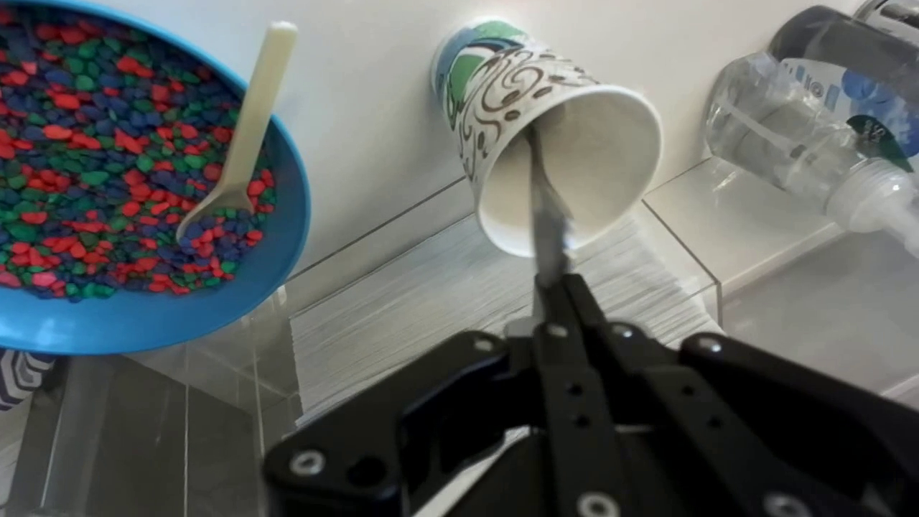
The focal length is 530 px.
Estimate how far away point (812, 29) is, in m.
0.34
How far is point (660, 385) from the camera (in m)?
0.10
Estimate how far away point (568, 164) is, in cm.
28.0
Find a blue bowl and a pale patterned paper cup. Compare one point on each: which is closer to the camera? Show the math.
Blue bowl: pixel (135, 322), depth ~ 27.5 cm
Pale patterned paper cup: pixel (505, 83), depth ~ 22.2 cm
Compare the depths: 22.2 < 27.5
Closer: pale patterned paper cup
